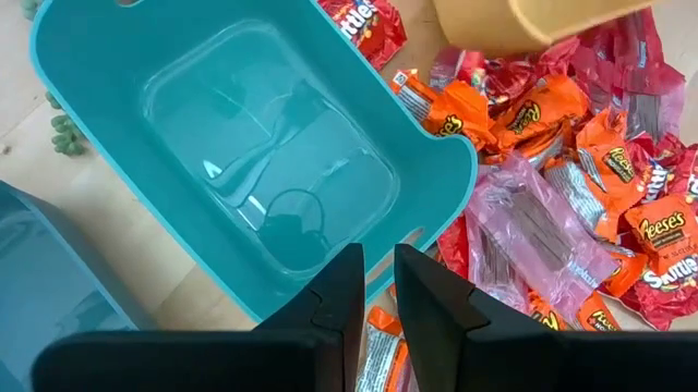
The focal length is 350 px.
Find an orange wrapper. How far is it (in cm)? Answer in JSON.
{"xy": [553, 103], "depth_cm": 25.7}
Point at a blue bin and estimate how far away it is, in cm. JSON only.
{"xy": [233, 107], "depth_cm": 24.5}
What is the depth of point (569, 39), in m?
0.279
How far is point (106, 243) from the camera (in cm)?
22.3
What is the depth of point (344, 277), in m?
0.079
